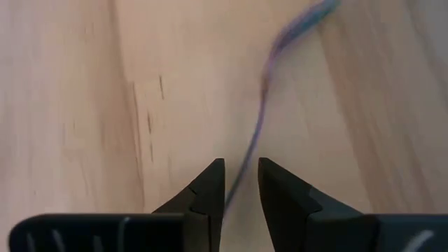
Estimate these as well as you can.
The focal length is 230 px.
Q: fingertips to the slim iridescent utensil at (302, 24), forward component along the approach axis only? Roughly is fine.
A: 42 millimetres
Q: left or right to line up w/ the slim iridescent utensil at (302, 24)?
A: right
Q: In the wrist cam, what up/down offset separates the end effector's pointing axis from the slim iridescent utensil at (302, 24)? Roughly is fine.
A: 65 millimetres up
